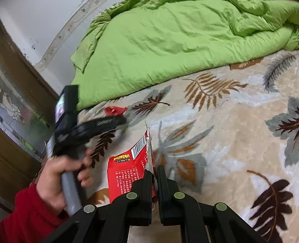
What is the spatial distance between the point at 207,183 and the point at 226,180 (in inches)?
1.04

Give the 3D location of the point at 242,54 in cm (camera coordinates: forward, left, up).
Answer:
(28.3, -25.7, 19.5)

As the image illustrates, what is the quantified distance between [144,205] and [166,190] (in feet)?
0.063

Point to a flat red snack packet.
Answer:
(130, 168)

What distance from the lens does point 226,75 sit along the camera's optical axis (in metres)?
0.283

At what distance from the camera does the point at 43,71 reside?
2.994ft

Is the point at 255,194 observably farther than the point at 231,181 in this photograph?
No

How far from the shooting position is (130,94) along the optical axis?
0.495 meters

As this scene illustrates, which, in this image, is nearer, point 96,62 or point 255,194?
point 255,194

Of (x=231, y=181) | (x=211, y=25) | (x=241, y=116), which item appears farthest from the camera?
(x=211, y=25)

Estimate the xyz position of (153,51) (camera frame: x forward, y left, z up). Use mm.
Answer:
(448, -14, 254)

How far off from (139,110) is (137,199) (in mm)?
313

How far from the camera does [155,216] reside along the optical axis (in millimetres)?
154

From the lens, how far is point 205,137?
0.205 metres

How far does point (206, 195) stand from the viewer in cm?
14.2

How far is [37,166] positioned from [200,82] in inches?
45.18

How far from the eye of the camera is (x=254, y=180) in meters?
0.119

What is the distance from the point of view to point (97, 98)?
0.543m
